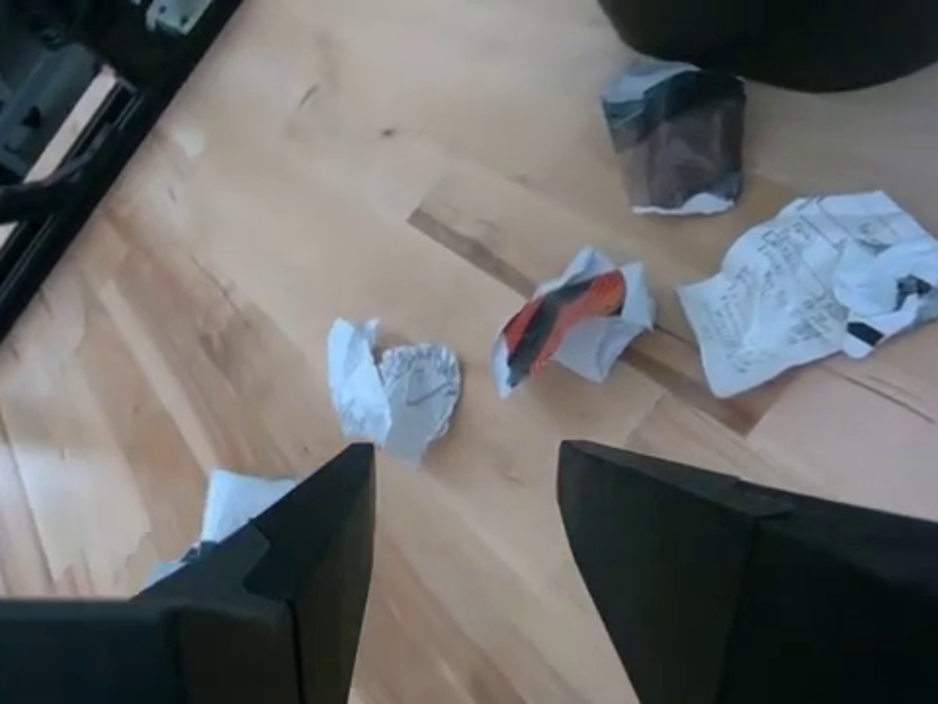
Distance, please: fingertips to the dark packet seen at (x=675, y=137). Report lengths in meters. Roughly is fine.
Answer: 0.19 m
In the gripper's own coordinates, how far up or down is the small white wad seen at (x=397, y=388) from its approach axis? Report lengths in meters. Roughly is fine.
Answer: down 0.05 m
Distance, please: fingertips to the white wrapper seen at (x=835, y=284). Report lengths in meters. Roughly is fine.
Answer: 0.17 m
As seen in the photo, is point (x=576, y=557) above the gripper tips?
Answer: no
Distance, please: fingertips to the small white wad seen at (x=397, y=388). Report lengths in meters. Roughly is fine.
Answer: 0.16 m
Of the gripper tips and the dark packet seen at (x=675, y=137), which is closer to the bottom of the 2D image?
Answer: the gripper tips
